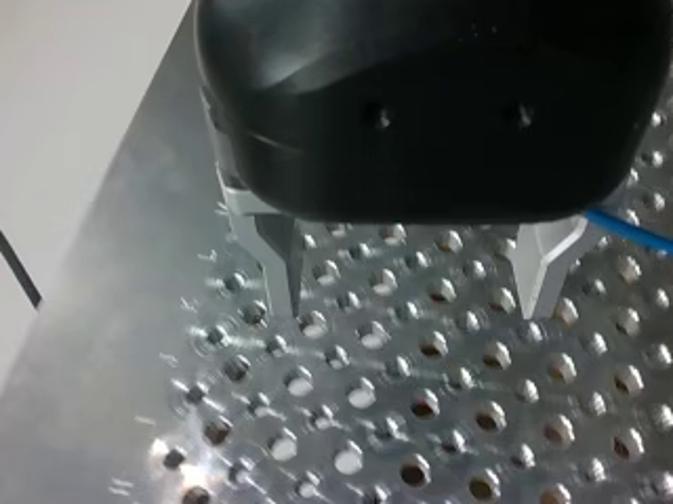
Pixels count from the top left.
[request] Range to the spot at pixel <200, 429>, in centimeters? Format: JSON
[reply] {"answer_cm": 19.6}
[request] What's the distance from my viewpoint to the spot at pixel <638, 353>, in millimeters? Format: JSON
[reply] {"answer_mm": 200}
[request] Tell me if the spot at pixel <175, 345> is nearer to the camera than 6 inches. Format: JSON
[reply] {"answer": false}
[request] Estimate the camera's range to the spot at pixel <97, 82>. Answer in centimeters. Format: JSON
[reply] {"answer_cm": 29.3}
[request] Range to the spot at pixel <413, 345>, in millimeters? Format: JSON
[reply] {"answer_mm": 206}
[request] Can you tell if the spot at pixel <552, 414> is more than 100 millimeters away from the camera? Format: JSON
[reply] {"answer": true}
